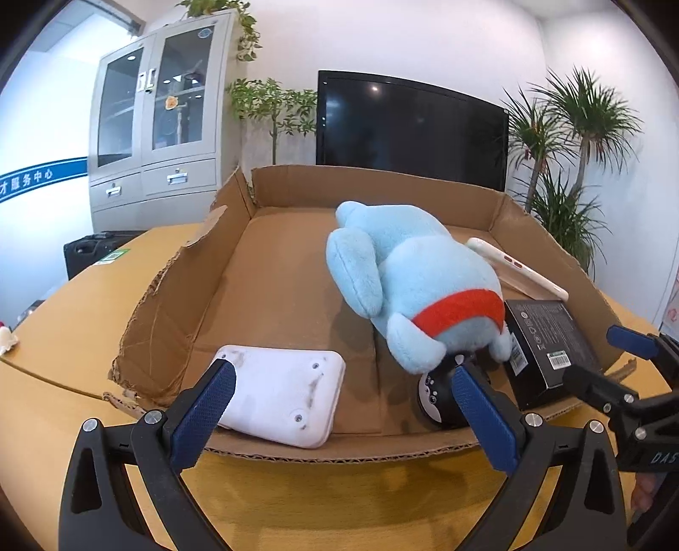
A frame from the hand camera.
Could you check which is nearer to the camera, pixel (352,492) or pixel (436,158)? Answer in a sentence.
Pixel (352,492) is the nearer one.
How far does the camera sit from pixel (159,158)? [millimetres] Tell me briefly.
About 929 mm from the camera.
Tell me the distance from the camera to pixel (374,109). [millimetres] Answer in a sentence.
The camera is 1109 mm from pixel (374,109).
What is the Euclidean distance between pixel (236,141) and pixel (400,350)? [millimetres] Tell me briefly.
About 1325 mm, straight-line.
Pixel (400,350) or pixel (236,141): which one is nearer the camera? Answer in a sentence.
That's pixel (400,350).
